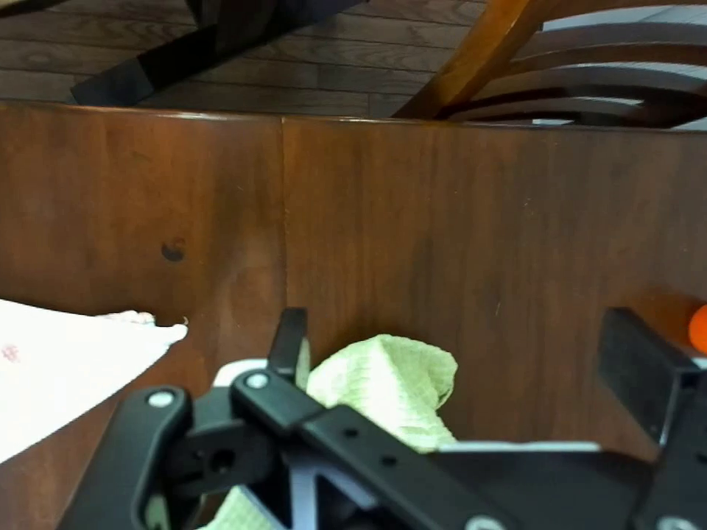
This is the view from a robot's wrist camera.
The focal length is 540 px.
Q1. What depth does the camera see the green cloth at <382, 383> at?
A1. 45.7 cm

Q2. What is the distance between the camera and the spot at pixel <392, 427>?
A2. 46.3 cm

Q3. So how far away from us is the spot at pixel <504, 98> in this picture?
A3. 59.3 cm

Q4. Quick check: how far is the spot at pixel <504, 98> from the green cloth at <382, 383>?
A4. 34.5 cm

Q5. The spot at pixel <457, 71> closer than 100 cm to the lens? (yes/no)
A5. yes

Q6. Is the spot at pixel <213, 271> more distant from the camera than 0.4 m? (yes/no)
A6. yes

